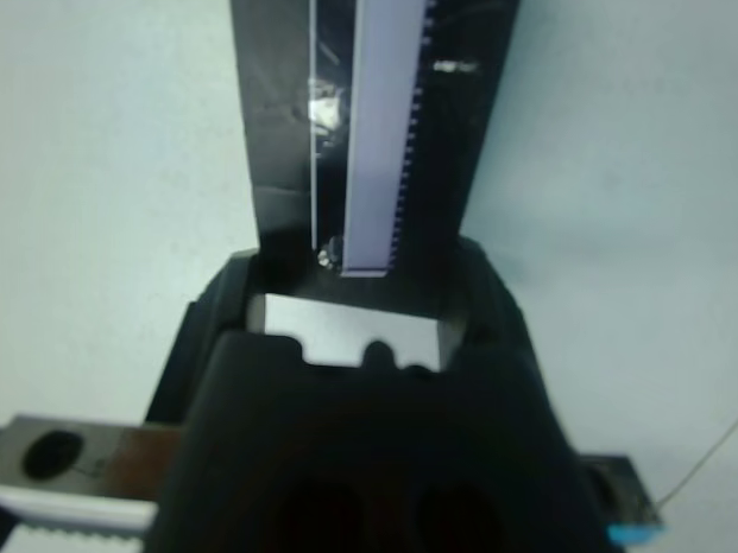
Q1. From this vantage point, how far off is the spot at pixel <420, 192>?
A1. 0.087 meters

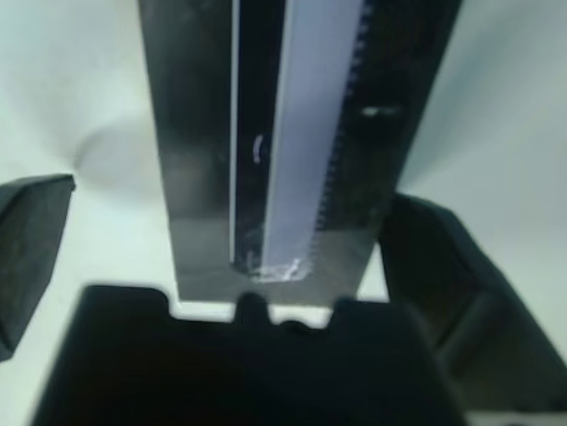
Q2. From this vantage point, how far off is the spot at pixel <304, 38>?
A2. 0.071 meters

